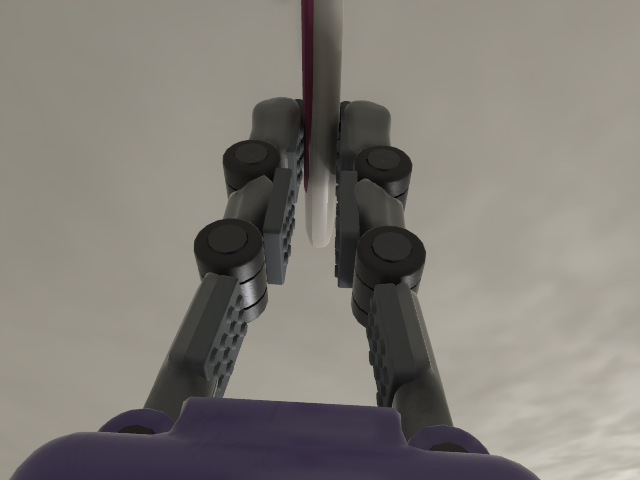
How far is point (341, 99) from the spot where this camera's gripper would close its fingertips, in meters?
0.072

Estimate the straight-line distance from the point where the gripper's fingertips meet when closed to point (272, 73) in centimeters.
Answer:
6.9

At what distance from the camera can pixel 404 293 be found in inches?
3.53

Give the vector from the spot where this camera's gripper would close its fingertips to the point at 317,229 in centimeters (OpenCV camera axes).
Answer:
(-0.1, 1.7, 1.8)

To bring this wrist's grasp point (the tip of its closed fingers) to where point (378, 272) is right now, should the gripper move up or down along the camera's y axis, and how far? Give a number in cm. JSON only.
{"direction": "down", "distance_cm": 2.6}

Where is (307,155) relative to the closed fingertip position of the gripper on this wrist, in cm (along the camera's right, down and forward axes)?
(-0.3, -0.1, 0.2)

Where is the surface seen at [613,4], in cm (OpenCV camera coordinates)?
(9.8, -7.8, 17.3)

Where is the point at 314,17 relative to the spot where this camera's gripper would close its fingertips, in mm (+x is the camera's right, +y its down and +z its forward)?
(-1, -26, -22)

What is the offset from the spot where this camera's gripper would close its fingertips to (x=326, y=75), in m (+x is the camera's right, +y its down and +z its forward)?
(0.002, -0.016, -0.014)

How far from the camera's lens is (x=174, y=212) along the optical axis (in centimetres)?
22.9

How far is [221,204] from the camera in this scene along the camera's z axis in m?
0.227

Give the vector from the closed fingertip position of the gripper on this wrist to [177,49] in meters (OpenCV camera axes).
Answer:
(-0.048, -0.045, 0.047)

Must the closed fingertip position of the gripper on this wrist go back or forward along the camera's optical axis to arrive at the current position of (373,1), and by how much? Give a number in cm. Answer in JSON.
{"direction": "forward", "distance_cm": 3.9}

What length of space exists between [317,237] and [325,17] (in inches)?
2.43

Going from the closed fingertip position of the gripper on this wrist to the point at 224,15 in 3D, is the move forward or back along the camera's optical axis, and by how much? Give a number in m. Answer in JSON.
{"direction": "forward", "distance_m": 0.040}

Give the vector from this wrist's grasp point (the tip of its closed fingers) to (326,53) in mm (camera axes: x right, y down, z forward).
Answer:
(2, -20, -17)

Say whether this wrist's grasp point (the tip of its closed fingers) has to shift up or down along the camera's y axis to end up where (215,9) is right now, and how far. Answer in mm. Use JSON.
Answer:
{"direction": "up", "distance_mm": 54}

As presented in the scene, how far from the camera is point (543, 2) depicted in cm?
17.1
